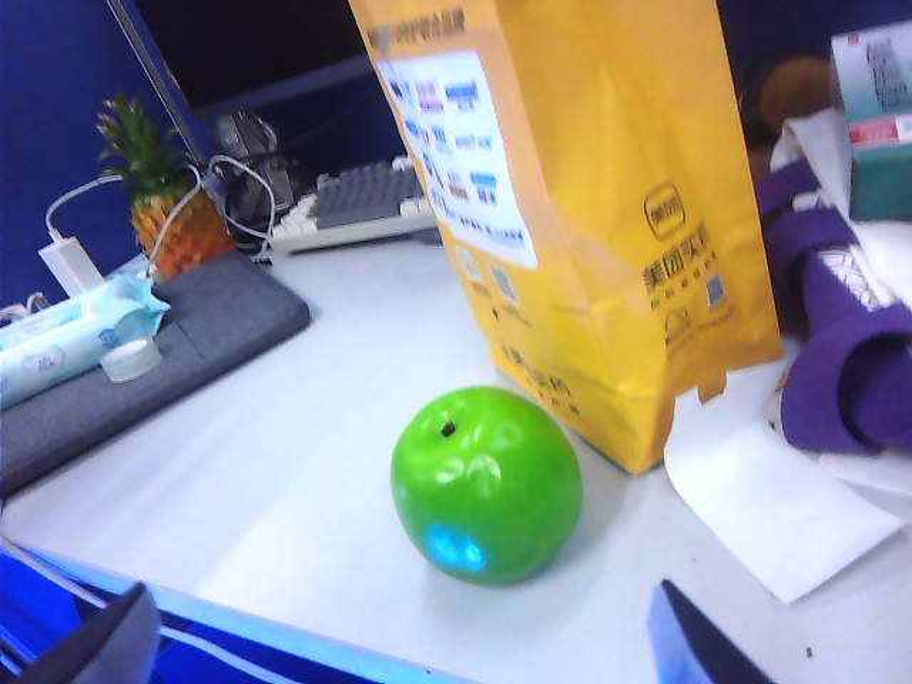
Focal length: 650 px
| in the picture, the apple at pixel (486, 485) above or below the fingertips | above |
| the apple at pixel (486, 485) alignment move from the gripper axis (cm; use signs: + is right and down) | 2, 10 |
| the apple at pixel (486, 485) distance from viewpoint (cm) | 25 |
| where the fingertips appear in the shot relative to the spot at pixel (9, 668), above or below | above |
